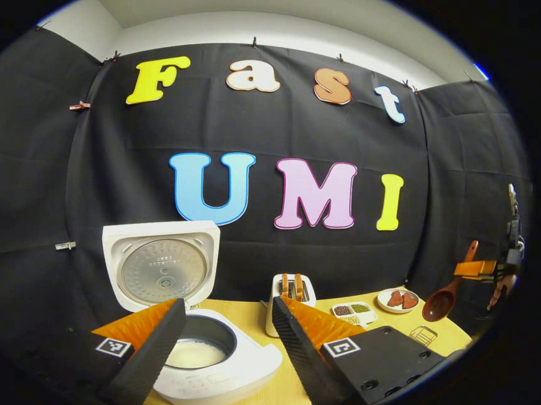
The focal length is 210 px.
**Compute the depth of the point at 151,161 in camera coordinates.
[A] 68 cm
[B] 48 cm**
[A]

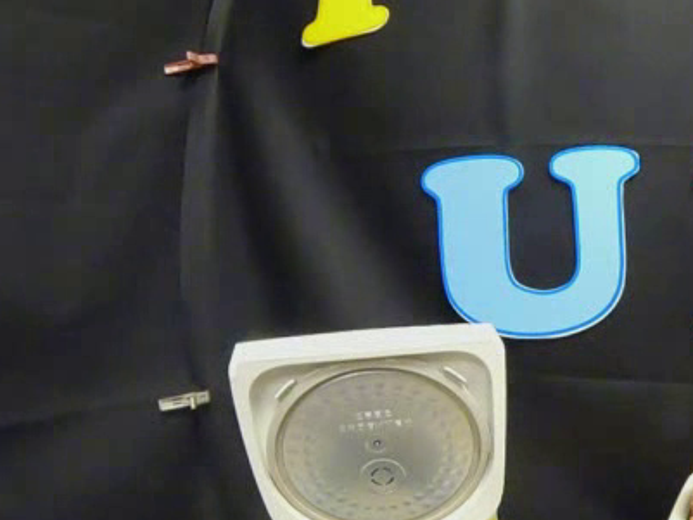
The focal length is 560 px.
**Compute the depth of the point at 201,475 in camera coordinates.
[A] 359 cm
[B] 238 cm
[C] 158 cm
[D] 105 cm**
[D]

